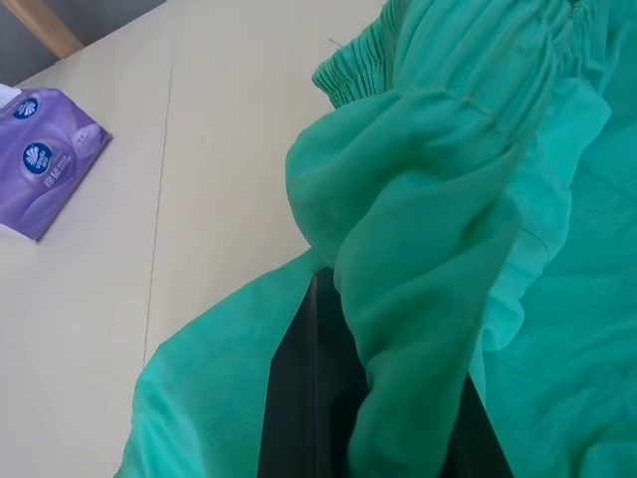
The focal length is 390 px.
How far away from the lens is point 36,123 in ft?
1.05

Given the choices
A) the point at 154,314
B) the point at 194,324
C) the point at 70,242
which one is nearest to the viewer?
the point at 194,324

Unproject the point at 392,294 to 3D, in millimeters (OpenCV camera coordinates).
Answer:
(12, 9, 62)

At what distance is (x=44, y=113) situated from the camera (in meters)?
0.33

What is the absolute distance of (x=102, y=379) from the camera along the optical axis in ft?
0.72

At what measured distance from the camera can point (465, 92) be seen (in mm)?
75

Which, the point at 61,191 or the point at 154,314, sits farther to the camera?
the point at 61,191

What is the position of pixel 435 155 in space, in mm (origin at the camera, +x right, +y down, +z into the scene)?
(21, -15, 71)

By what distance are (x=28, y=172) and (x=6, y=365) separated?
15.4 cm

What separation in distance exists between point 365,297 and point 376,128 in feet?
0.10

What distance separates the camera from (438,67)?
7.7cm

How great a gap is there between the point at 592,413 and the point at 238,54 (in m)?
0.36

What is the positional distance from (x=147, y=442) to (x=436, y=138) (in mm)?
111

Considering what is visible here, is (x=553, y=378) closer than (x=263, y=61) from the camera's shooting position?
Yes

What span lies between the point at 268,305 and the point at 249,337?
0.034 feet

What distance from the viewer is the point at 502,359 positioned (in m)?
0.13

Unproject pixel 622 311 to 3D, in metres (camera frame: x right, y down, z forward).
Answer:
(0.100, 0.024, 0.127)

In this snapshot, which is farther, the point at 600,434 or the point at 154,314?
the point at 154,314

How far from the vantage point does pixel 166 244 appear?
26.1 centimetres

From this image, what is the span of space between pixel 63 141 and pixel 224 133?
154 millimetres

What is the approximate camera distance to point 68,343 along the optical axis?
0.25 m

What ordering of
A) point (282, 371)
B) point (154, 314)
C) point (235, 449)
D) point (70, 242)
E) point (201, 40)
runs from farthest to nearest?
point (201, 40) > point (70, 242) > point (154, 314) > point (235, 449) > point (282, 371)

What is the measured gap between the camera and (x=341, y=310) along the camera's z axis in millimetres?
66
